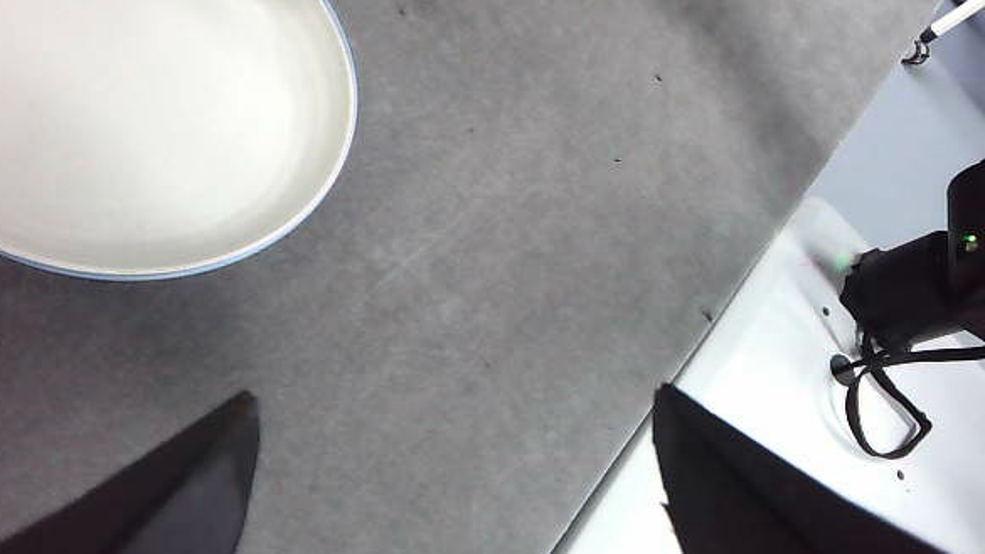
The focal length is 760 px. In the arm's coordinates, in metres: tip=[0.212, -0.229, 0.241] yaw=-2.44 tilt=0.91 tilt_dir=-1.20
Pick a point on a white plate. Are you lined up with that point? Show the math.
White plate: pixel (93, 73)
Going straight down, the gripper lands at: (252, 541)
Gap right in the picture ≈ -0.094 m
Gap up in the picture ≈ 0.186 m
Picture right, in the arm's axes = (cos(yaw), sin(yaw)) = (cos(-2.44), sin(-2.44)) = (-0.764, -0.645)
Picture up, in the arm's axes = (-sin(yaw), cos(yaw)) = (0.645, -0.764)
Move = gap right × picture right + gap up × picture up = -0.094 × (-0.764, -0.645) + 0.186 × (0.645, -0.764) = (0.192, -0.081) m
Target = tip + move = (0.212, -0.229) + (0.192, -0.081) = (0.404, -0.310) m
Length of the move = √(0.192² + (-0.081)²) = 0.208 m
Lined up (within 0.02 m)? 0.208 ≥ 0.02, so no
